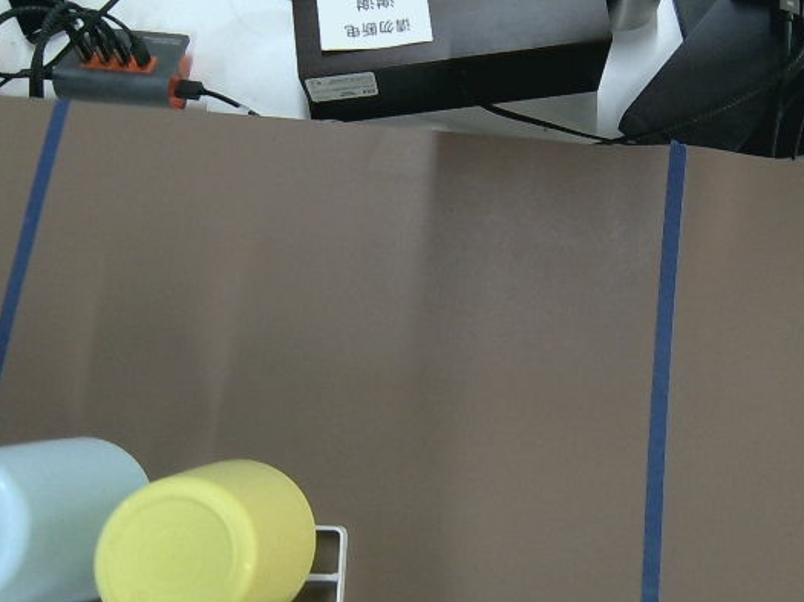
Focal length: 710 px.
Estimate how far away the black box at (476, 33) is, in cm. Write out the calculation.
Actual size ~ 22.4 cm
Opposite edges: (297, 54), (609, 19)
Size in the image = sqrt((609 - 297)**2 + (54 - 19)**2) = 314 px
Depth = focal length * actual size / size in the image = 710 * 22.4 / 314 = 50.6 cm
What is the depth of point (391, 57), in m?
0.504
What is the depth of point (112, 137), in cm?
45.5
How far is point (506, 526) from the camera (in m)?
0.404
